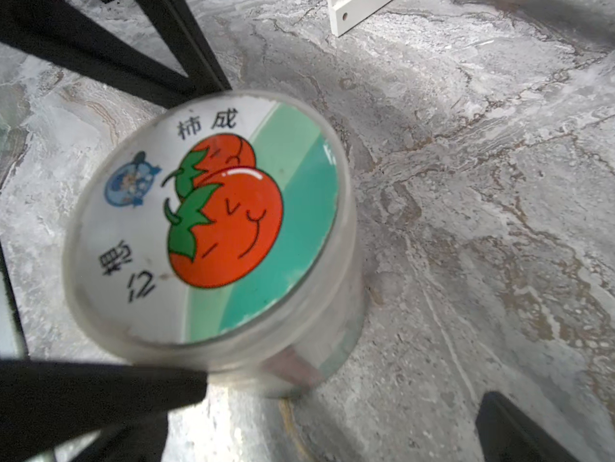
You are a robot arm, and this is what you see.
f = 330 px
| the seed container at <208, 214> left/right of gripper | left |
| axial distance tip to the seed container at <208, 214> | 2.3cm |
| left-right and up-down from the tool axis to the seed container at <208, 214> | 3.5cm to the left; 4.9cm up |
